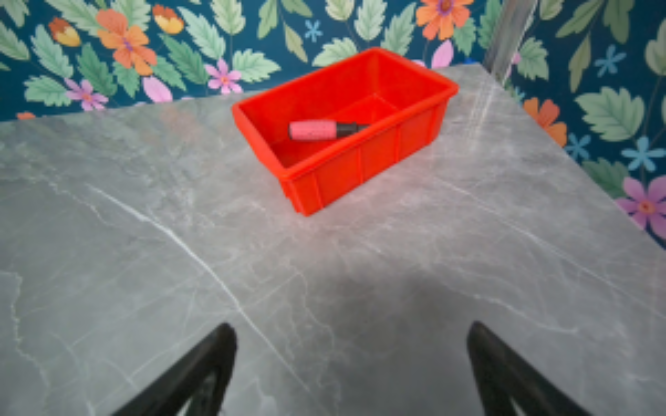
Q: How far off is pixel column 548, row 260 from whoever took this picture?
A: roughly 17.9 cm
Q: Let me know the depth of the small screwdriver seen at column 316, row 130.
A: roughly 26.4 cm
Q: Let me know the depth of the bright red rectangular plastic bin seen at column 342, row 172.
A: roughly 21.0 cm
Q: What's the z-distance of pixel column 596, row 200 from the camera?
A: roughly 20.9 cm
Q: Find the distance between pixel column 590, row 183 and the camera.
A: roughly 22.2 cm
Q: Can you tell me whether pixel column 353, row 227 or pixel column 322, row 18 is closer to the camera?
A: pixel column 353, row 227
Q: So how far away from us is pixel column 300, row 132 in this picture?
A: roughly 26.5 cm
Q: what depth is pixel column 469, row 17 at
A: roughly 36.2 cm
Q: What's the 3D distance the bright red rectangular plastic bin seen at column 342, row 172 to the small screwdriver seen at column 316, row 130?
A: roughly 8.0 cm
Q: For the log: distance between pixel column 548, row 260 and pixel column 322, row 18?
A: roughly 40.1 cm
